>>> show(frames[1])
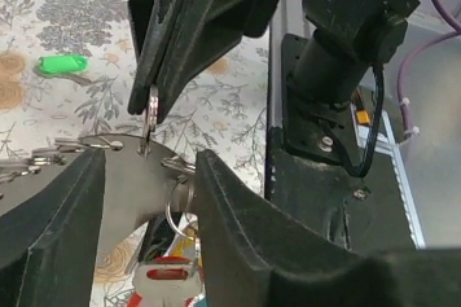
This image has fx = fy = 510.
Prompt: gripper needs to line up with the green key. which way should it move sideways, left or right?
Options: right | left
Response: left

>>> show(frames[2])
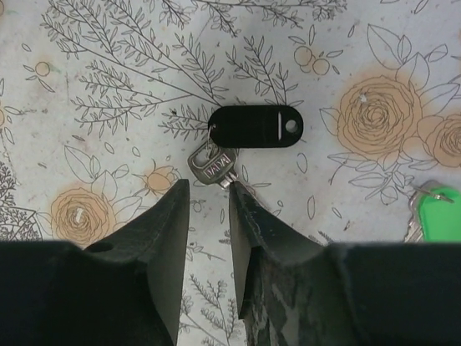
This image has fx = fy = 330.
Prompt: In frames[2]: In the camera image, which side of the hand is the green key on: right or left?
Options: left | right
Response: right

